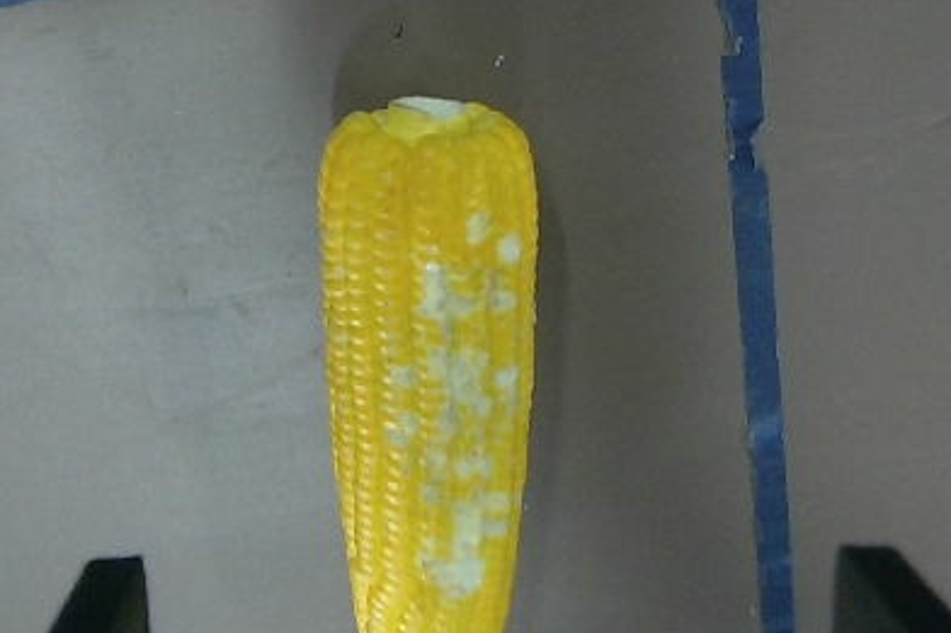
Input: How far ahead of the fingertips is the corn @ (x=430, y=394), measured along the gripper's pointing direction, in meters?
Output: 0.076 m
